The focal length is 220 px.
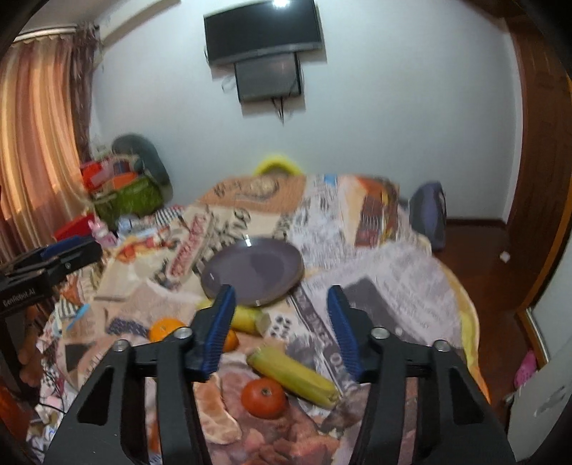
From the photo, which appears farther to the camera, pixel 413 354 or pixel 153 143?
pixel 153 143

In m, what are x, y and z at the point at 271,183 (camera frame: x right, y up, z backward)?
(-0.030, 0.183, -0.746)

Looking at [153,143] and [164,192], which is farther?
[164,192]

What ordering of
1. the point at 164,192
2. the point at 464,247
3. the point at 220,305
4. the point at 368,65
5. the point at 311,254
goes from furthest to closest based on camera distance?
the point at 164,192, the point at 464,247, the point at 368,65, the point at 311,254, the point at 220,305

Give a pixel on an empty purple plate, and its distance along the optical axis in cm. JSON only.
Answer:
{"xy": [252, 271], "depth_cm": 41.3}

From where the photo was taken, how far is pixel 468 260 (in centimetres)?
110.9

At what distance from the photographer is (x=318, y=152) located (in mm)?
1352

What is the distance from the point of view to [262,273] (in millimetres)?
404

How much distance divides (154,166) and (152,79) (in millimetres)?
726

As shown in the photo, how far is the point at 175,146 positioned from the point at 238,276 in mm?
1475

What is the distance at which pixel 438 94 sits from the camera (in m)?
0.95

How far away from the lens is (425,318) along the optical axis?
0.27 meters

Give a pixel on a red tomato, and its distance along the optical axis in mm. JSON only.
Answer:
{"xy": [263, 397], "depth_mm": 181}

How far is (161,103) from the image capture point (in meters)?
1.27

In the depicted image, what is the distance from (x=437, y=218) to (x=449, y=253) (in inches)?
11.65

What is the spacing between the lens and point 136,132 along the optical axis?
1404 millimetres

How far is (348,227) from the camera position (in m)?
0.50

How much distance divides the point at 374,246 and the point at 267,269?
0.23 metres

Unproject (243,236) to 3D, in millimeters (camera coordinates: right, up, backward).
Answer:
(-90, 2, -552)
